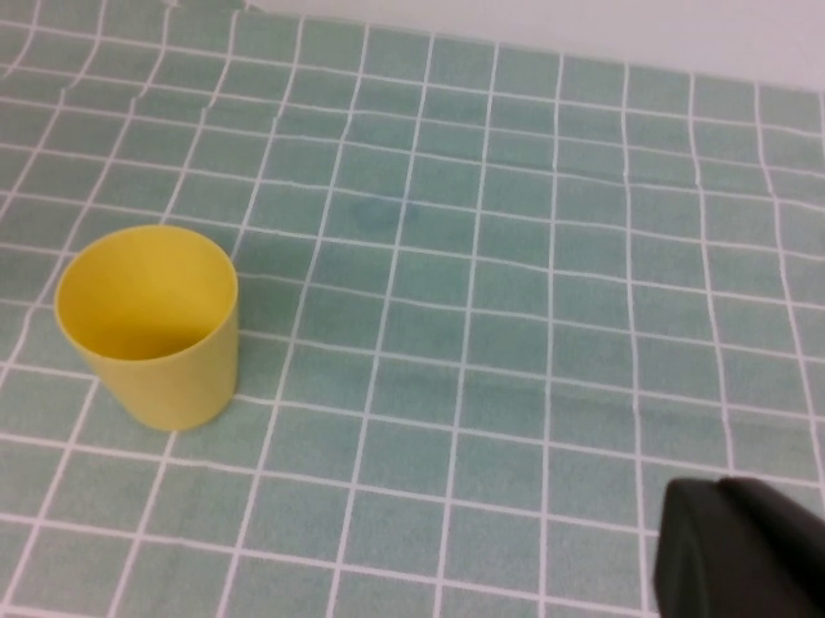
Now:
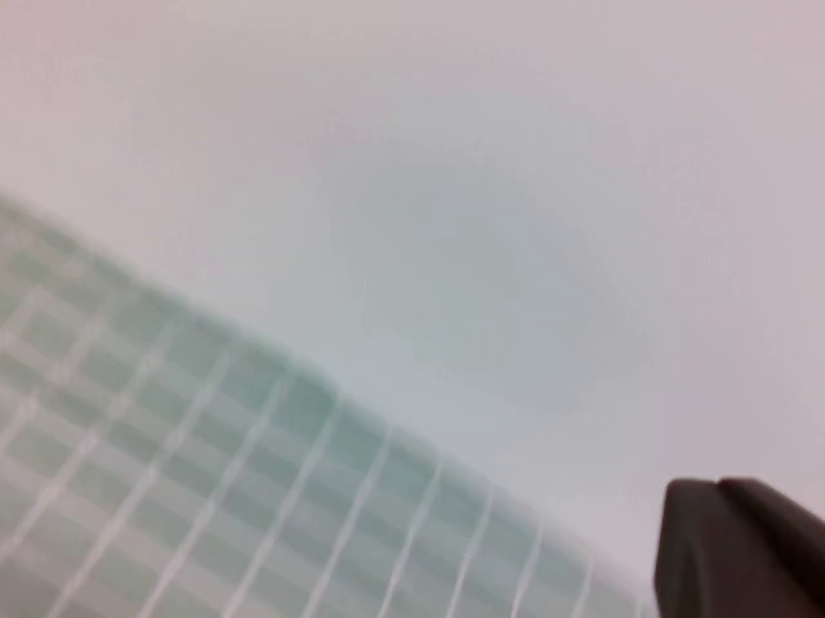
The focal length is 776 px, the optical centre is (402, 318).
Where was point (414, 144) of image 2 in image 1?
out of view
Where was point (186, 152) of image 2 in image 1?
out of view
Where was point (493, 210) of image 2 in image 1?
out of view
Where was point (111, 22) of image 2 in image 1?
out of view
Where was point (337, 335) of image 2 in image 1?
out of view
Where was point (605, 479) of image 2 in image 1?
out of view
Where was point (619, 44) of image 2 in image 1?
out of view
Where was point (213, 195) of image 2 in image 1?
out of view
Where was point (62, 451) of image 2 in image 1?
out of view
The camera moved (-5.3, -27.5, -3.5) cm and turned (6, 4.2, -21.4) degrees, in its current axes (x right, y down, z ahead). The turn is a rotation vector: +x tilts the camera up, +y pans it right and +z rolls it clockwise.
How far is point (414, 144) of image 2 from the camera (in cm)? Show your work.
In image 1: out of view, so can't triangulate
Estimated depth ≈ 44.8 cm
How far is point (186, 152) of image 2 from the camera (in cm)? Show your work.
In image 1: out of view, so can't triangulate
Estimated depth ≈ 51.6 cm
